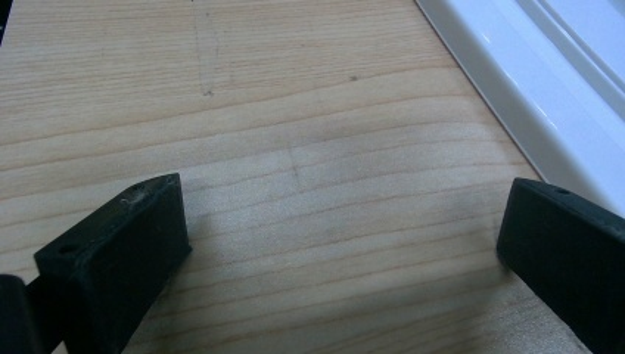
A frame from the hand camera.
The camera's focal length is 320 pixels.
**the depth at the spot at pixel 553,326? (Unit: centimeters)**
8.7

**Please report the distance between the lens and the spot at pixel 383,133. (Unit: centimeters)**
11.3

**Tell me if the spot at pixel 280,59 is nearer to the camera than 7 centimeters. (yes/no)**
No.

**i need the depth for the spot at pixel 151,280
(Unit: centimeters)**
6.9

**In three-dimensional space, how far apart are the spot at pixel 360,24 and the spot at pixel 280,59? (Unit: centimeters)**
3.9

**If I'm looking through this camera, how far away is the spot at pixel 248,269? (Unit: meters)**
0.094

